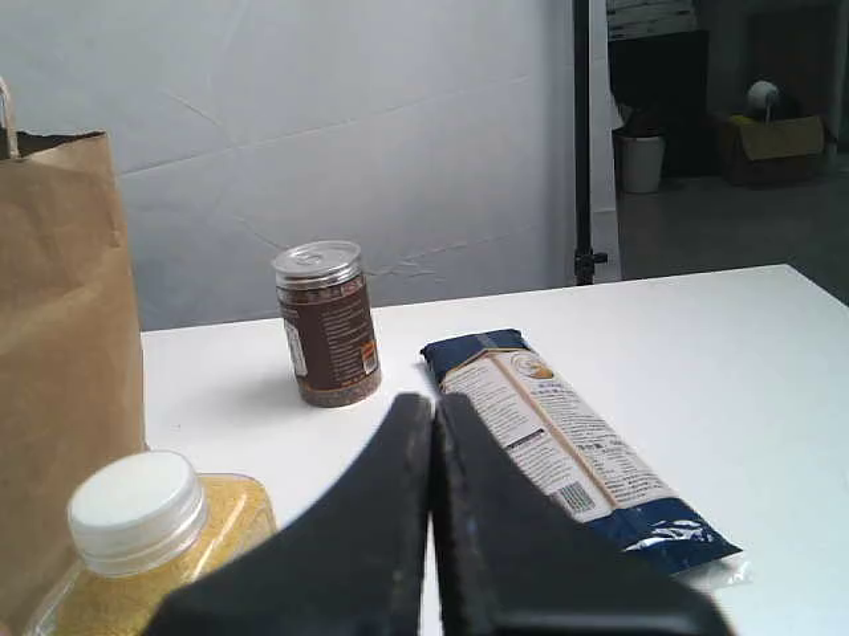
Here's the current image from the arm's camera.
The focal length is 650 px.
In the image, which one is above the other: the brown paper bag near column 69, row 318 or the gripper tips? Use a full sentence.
In the image, the brown paper bag near column 69, row 318 is above the gripper tips.
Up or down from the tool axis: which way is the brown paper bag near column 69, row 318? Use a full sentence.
In the tool frame, pointing straight at the brown paper bag near column 69, row 318 requires the gripper to move down.
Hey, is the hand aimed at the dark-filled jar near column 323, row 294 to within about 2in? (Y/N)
N
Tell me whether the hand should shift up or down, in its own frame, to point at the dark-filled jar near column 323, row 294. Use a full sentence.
In the end effector's frame, the vertical direction toward the dark-filled jar near column 323, row 294 is down.
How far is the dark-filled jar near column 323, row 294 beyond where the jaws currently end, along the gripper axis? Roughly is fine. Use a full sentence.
Moving straight along its axis, the tool tip reaches the level of the dark-filled jar near column 323, row 294 after 37cm.
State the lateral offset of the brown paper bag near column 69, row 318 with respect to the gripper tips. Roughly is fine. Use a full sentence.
Measured sideways from the fingers, the position of the brown paper bag near column 69, row 318 is 18cm to the left.
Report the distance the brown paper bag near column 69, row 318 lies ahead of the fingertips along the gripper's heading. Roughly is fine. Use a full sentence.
The along-axis distance from the fingertips to the brown paper bag near column 69, row 318 works out to 21cm.
